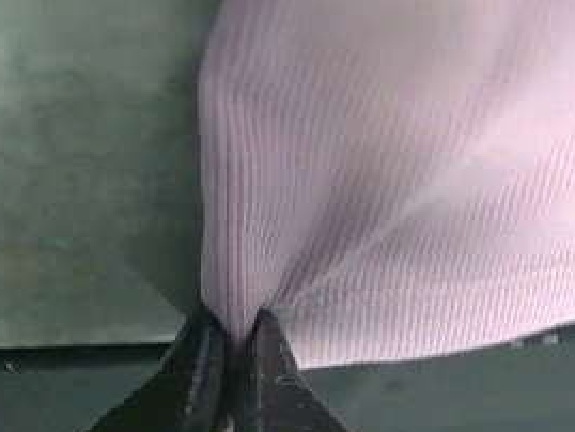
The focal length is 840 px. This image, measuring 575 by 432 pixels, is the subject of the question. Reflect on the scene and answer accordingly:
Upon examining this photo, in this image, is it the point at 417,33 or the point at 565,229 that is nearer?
the point at 417,33

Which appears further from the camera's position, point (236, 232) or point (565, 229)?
point (565, 229)

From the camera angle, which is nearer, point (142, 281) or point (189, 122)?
point (189, 122)

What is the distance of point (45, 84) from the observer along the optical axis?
107mm

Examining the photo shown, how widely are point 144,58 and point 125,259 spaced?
3.8cm

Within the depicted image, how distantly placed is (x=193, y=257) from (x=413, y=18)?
0.053m

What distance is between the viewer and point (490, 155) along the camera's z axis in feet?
0.455

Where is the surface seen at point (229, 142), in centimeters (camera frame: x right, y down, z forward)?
(-0.8, -1.0, 11.8)

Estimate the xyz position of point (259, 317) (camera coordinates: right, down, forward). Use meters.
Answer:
(-0.005, 0.017, 0.138)

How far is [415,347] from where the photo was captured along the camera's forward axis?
165mm

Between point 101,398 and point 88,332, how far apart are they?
0.059ft

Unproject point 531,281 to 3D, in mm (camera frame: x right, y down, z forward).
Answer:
(48, 13, 166)

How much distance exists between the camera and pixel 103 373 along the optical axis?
0.151 metres

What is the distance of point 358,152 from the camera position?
12.7 cm

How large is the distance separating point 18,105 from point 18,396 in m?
0.063

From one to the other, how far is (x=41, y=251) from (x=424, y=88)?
0.205 feet

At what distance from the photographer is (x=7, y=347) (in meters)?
0.142

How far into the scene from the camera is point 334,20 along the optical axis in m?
0.111

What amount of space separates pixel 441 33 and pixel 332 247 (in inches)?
1.57

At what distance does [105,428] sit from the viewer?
0.297 ft

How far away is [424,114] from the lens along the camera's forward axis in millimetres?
126
